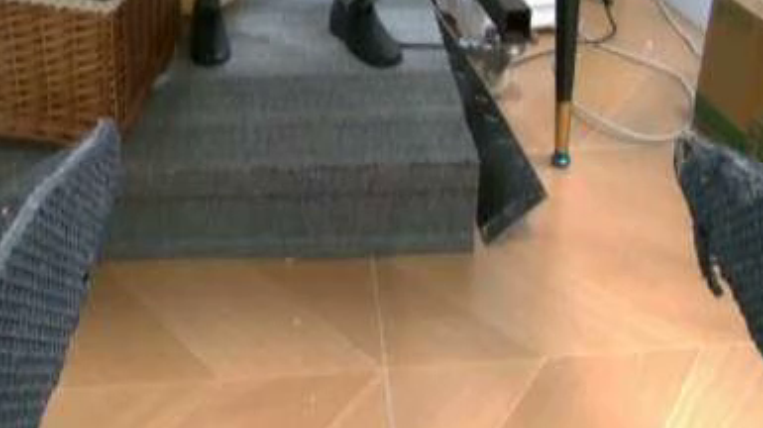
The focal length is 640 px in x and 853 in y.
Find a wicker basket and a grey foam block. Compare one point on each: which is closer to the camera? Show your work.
Wicker basket: pixel (56, 4), depth ~ 90.1 cm
Grey foam block: pixel (294, 119), depth ~ 103.8 cm
Comparison: 90.1 < 103.8
Closer to the camera: wicker basket
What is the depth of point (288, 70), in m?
1.171
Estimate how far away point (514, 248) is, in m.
0.971
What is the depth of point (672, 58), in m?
1.440
